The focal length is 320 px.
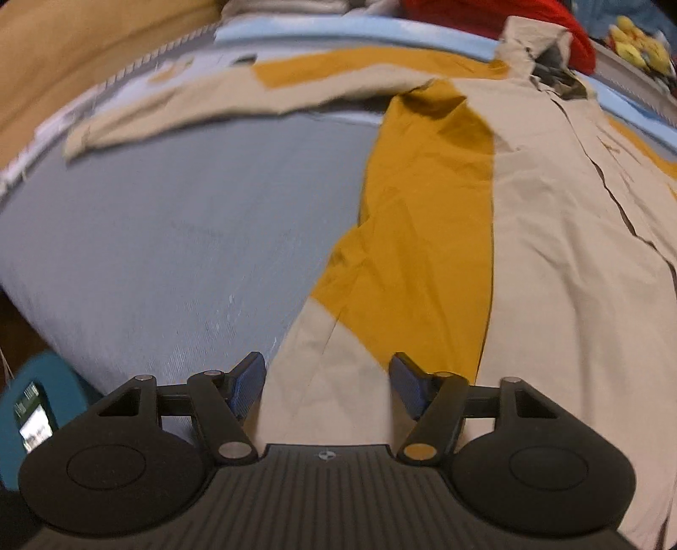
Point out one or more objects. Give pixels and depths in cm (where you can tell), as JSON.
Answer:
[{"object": "grey-blue bed", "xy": [190, 237], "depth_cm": 19.0}, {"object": "yellow soft toy", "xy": [635, 42]}, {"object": "red garment", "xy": [465, 15]}]

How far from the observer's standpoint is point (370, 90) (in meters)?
0.277

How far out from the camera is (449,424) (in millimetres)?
69

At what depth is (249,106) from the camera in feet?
0.866

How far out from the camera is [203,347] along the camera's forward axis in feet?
0.488

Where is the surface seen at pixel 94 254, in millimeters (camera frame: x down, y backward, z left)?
(-21, -190, 179)

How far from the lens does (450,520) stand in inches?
1.53

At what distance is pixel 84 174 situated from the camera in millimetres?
253

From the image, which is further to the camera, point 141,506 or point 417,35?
point 417,35

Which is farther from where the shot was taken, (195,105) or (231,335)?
(195,105)

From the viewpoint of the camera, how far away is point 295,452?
0.197 feet

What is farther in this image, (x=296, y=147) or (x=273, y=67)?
(x=273, y=67)

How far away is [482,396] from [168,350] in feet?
0.486

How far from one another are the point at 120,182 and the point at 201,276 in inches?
6.24

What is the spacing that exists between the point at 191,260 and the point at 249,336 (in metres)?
0.066

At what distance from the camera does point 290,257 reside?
178 millimetres

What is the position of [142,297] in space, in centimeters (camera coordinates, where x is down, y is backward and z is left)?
(0.9, -16.7, 11.4)

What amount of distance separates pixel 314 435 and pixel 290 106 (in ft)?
0.883
